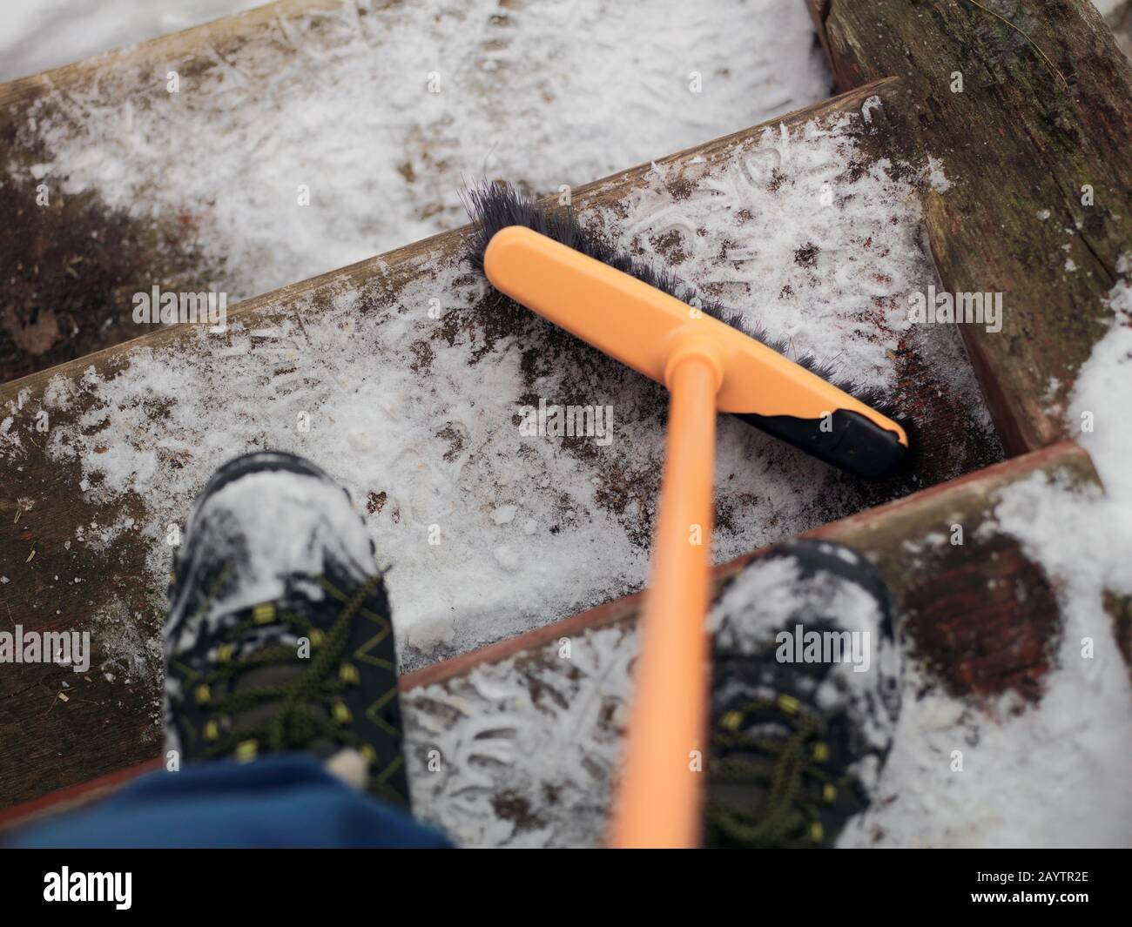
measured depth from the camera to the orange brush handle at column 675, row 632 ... 16 inches
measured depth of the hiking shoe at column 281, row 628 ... 19 inches
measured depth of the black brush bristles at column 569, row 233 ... 21 inches
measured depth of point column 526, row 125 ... 26 inches
